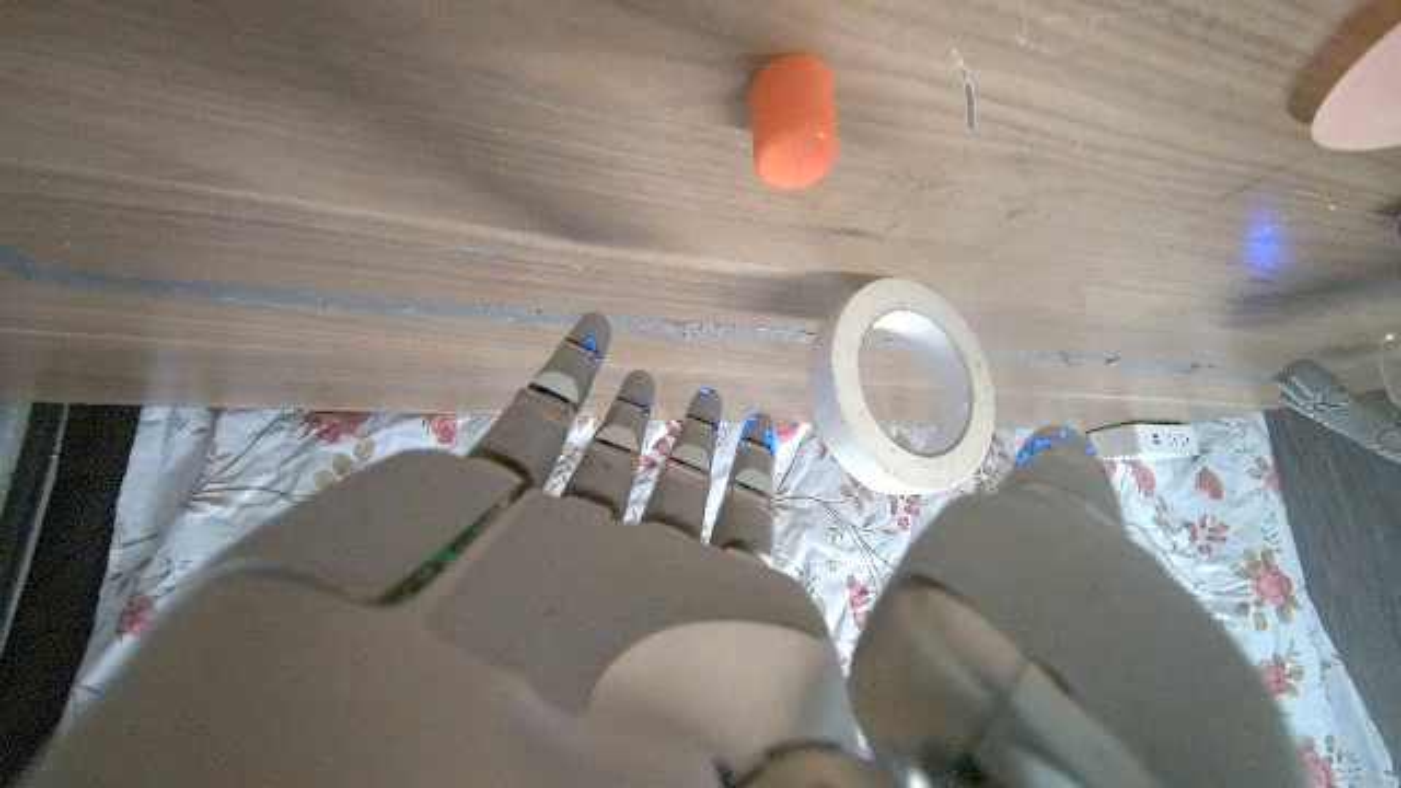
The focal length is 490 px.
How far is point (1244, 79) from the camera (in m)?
0.16
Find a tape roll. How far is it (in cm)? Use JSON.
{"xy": [898, 307], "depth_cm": 27.1}
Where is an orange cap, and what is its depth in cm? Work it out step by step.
Pixel: (791, 90)
Edge pixels: (751, 125), (834, 117)
Apparent span = sqrt((834 - 751)^2 + (125 - 117)^2) = 83 px
True span: about 2.4 cm
Distance from the camera = focal length * true span / apparent span = 490 * 2.4 / 83 = 14.2 cm
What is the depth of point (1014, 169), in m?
0.20
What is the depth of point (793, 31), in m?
0.14
